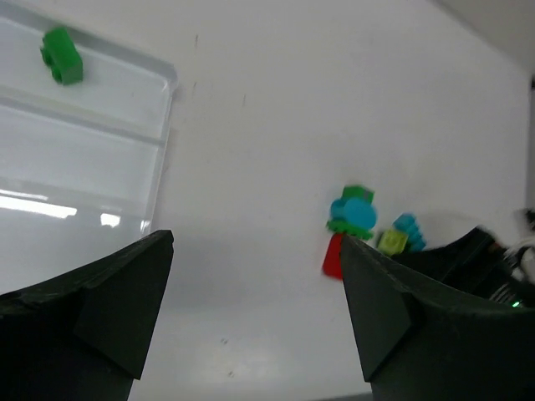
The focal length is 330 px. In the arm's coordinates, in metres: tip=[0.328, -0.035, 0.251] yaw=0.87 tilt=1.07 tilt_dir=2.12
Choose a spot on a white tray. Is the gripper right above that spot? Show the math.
White tray: at (82, 145)
Going straight down, the gripper lands at: (153, 237)
Offset right in the picture ~ -0.073 m
Offset up in the picture ~ 0.089 m
Picture right, in the arm's axes = (cos(yaw), sin(yaw)) = (cos(0.87), sin(0.87)) = (0.645, 0.764)
Picture up, in the arm's axes = (-sin(yaw), cos(yaw)) = (-0.764, 0.645)
Move = offset right * picture right + offset up * picture up = -0.073 * (0.645, 0.764) + 0.089 * (-0.764, 0.645) = (-0.115, 0.002) m
New position = tip + move = (0.328, -0.035) + (-0.115, 0.002) = (0.213, -0.033) m
Distance to move = sqrt((-0.115)**2 + 0.002**2) = 0.115 m
Lined up (within 0.02 m)? 0.115 >= 0.02, so no
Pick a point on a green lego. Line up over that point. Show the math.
Green lego: at (62, 58)
Going straight down, the gripper lands at: (153, 237)
Offset right in the picture ~ -0.092 m
Offset up in the picture ~ 0.153 m
Picture right, in the arm's axes = (cos(yaw), sin(yaw)) = (cos(0.87), sin(0.87)) = (0.645, 0.764)
Picture up, in the arm's axes = (-sin(yaw), cos(yaw)) = (-0.764, 0.645)
Move = offset right * picture right + offset up * picture up = -0.092 * (0.645, 0.764) + 0.153 * (-0.764, 0.645) = (-0.176, 0.028) m
New position = tip + move = (0.328, -0.035) + (-0.176, 0.028) = (0.152, -0.007) m
Distance to move = sqrt((-0.176)**2 + 0.028**2) = 0.178 m
Already lined up (within 0.02 m)? 0.178 >= 0.02, so no
